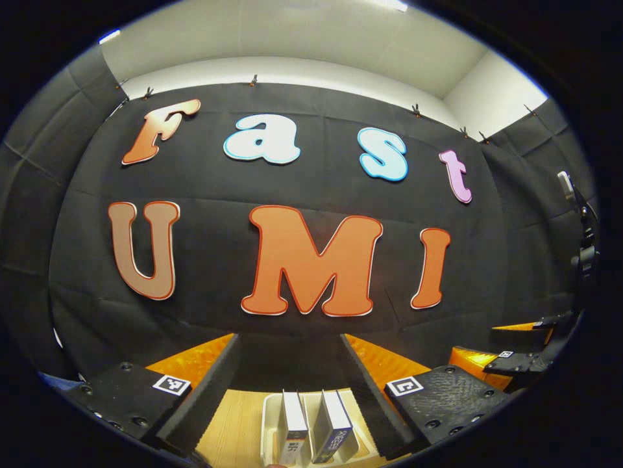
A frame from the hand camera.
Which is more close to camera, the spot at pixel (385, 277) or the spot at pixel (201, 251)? the spot at pixel (201, 251)
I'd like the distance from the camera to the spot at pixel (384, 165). around 65.1 cm
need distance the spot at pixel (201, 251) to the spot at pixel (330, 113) around 69.4 cm
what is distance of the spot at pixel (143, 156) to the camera around 49.9 cm
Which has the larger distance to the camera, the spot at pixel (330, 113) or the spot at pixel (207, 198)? the spot at pixel (330, 113)
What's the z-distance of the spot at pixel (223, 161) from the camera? around 55.0 cm
